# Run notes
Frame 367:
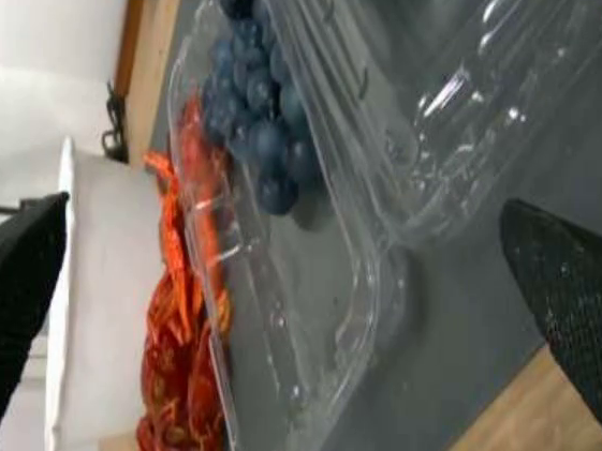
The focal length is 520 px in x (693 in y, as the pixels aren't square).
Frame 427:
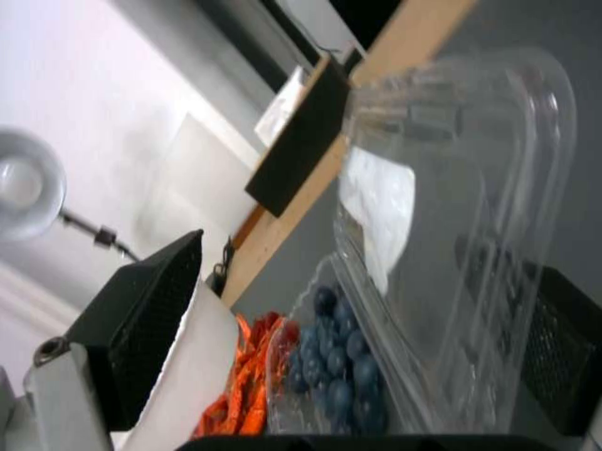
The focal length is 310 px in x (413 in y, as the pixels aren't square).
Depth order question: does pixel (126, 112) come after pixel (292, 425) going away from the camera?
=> yes
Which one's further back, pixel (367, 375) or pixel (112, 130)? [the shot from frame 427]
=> pixel (112, 130)
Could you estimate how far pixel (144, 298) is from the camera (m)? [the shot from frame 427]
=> 0.080 m
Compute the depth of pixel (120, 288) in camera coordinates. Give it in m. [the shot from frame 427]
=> 0.082 m
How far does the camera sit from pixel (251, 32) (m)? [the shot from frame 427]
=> 0.735 m
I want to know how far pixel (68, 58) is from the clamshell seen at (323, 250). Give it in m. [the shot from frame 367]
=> 0.647 m
